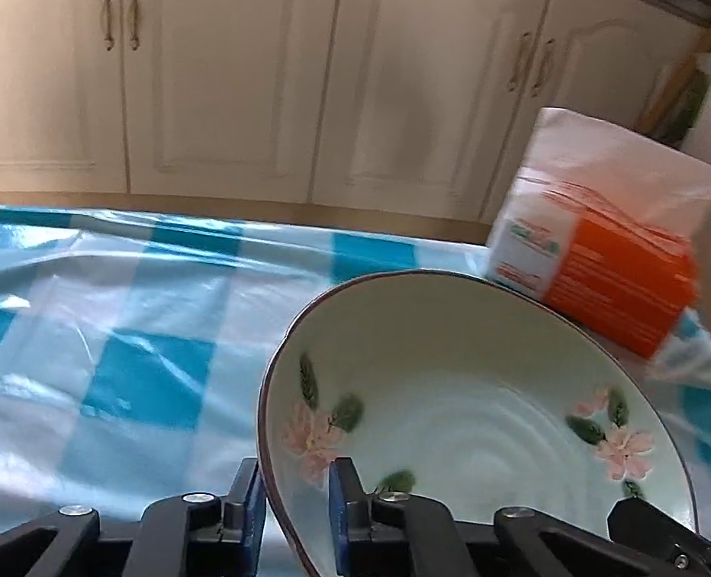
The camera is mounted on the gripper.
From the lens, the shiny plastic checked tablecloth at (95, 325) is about 25.8 centimetres away.
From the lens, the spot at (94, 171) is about 109.0 centimetres away.
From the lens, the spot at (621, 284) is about 29.6 centimetres away.
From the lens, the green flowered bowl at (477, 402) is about 20.2 centimetres away.
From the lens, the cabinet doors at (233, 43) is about 95.6 centimetres away.
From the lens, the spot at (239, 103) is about 103.6 centimetres away.
